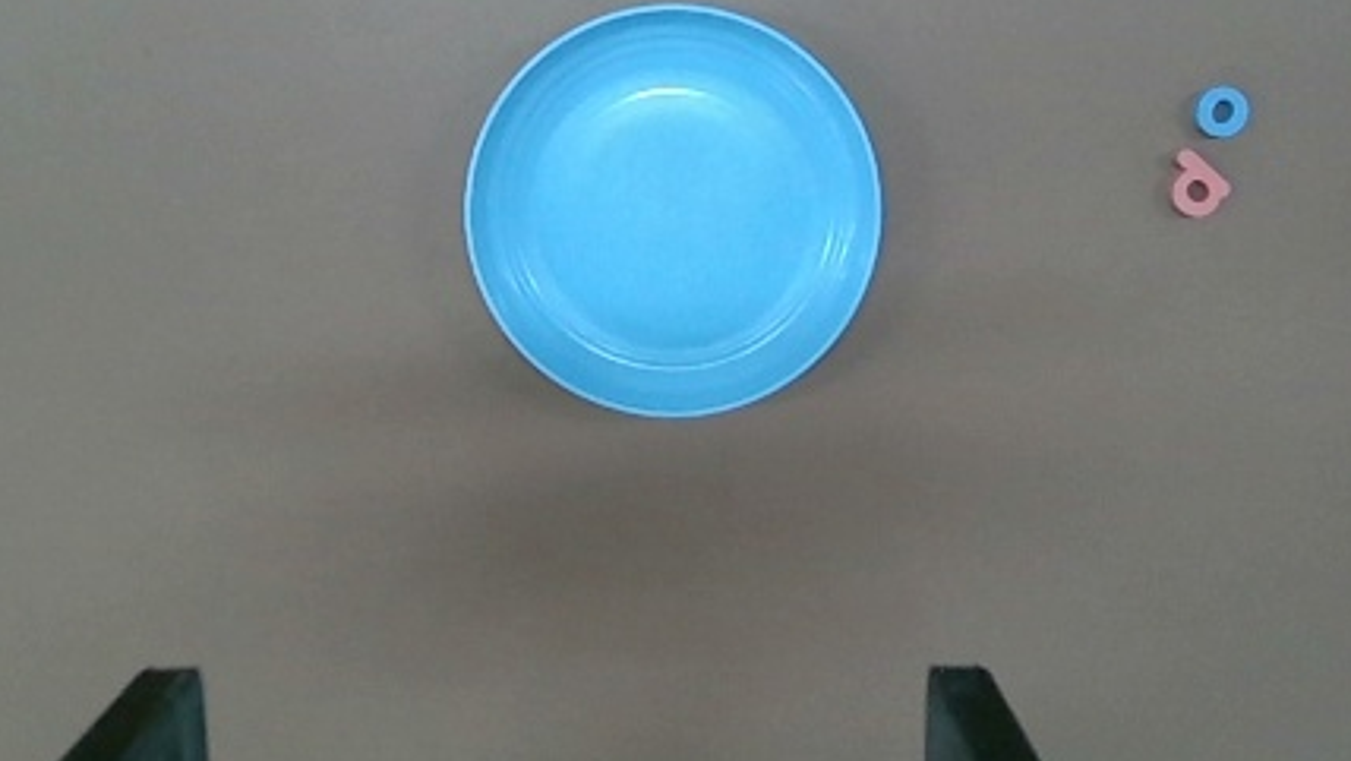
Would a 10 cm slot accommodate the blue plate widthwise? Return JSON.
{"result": false}
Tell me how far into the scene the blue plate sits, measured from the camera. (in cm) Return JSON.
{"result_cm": 59.8}
